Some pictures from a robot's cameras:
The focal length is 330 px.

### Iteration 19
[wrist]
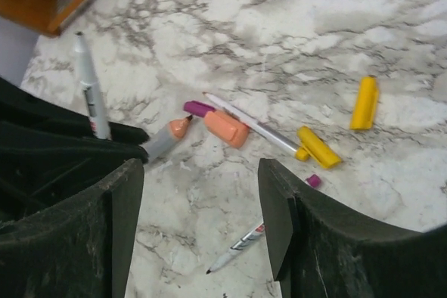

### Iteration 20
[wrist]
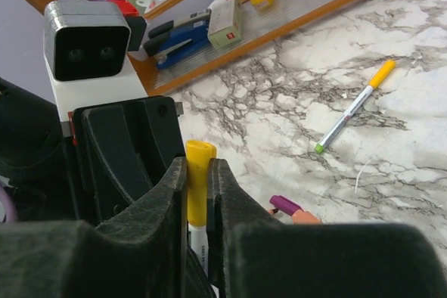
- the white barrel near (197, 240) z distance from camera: 16 cm

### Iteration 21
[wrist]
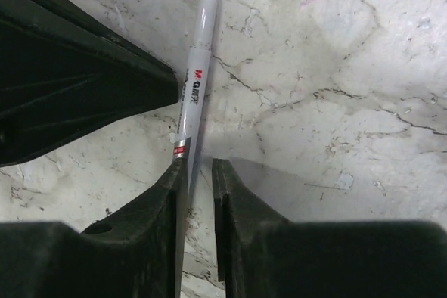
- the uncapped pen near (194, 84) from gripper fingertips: 4 cm
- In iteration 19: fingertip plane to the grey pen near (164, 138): 14 cm
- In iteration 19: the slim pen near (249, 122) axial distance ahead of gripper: 11 cm
